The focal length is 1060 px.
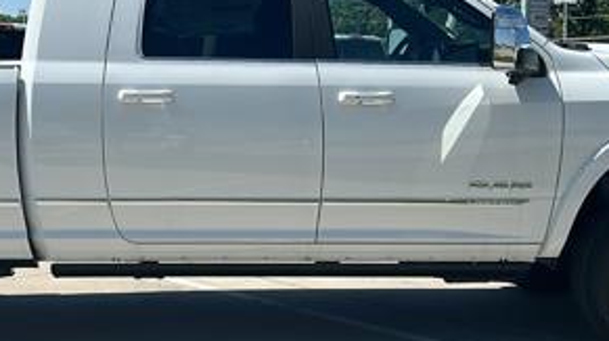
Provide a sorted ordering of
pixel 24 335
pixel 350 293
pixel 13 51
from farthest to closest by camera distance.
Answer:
pixel 13 51 → pixel 350 293 → pixel 24 335

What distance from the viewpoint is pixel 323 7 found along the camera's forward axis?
17.7 feet

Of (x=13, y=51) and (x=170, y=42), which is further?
(x=13, y=51)

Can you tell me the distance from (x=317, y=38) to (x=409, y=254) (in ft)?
3.85

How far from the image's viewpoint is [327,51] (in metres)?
5.34

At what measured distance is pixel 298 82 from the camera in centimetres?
521

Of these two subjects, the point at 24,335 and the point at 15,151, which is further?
the point at 24,335

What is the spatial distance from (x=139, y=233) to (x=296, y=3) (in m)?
1.40

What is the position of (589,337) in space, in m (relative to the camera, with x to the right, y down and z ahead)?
(1.59, 0.94, 6.24)

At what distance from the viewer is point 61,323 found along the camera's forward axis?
6.36m

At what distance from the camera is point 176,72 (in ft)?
16.9

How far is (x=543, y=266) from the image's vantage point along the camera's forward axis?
235 inches

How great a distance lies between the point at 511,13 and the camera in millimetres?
5122

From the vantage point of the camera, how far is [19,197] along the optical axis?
510cm

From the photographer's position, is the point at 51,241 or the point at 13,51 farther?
the point at 13,51

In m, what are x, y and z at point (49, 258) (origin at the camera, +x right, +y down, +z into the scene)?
(-1.28, 0.44, 5.25)

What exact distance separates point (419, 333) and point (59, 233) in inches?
87.5

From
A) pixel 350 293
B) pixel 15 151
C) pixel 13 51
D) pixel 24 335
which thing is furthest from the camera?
pixel 13 51

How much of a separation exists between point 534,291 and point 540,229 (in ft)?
6.26

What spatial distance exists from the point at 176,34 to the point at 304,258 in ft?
4.24

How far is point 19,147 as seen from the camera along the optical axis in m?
5.08

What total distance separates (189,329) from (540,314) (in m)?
2.20

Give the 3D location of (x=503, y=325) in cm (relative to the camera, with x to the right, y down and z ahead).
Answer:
(117, 91, 650)
